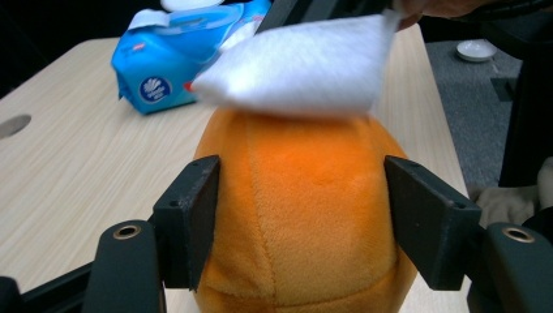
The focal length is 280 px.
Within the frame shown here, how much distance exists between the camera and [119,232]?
2.42 inches

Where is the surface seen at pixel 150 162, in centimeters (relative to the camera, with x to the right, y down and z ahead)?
(-12.3, 0.6, 27.8)

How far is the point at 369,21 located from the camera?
0.275 ft

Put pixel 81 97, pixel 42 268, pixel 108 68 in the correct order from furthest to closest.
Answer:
pixel 108 68 → pixel 81 97 → pixel 42 268

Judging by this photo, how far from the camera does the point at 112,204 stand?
24.9 centimetres

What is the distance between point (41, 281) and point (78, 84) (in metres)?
0.31

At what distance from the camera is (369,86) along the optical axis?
3.22 inches

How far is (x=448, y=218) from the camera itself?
6.5cm

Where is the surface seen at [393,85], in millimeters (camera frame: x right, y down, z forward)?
(128, -76, 305)

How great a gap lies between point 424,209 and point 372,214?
0.01 metres

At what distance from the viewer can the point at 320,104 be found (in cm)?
8.6

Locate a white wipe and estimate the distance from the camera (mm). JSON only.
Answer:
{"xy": [300, 69], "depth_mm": 83}

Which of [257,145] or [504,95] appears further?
[504,95]

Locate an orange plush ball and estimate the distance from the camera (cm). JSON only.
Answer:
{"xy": [307, 215], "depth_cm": 7.6}

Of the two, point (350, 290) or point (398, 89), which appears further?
point (398, 89)

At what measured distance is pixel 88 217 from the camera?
244 mm

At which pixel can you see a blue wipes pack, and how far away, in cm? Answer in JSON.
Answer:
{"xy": [176, 59], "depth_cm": 29.6}

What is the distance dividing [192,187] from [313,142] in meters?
0.04

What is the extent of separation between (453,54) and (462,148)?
0.66 metres

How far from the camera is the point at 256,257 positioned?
0.07 meters
